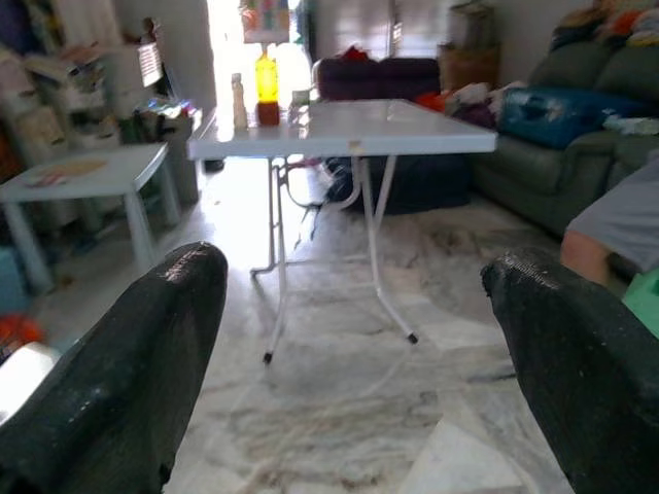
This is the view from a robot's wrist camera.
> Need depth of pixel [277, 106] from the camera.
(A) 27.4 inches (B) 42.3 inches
(B)
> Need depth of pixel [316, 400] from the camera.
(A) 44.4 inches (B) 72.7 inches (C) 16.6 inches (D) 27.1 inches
(A)
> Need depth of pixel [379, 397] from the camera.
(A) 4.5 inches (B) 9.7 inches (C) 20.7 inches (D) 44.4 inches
(D)
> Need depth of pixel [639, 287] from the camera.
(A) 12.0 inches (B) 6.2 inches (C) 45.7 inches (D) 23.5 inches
(C)
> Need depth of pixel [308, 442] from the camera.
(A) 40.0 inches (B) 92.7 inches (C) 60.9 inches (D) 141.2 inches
(A)
